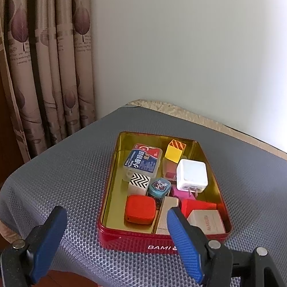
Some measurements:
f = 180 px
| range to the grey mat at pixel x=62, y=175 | 31 centimeters. |
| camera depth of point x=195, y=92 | 63 centimeters. |
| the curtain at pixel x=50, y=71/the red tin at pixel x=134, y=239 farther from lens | The curtain. |
